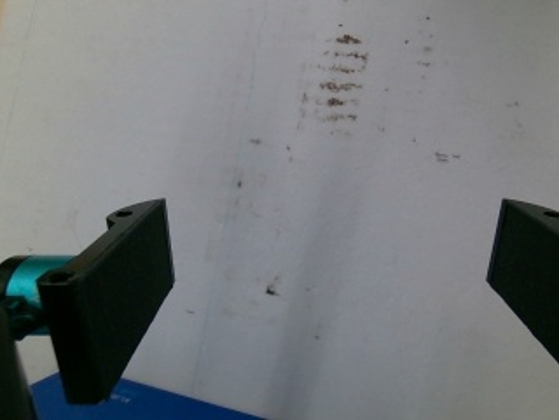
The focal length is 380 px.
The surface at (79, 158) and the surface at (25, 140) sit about 4.5 cm from each other.
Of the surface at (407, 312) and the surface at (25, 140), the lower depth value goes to the surface at (407, 312).
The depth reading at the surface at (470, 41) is 24.5 cm.
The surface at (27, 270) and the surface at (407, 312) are 21.7 cm apart.
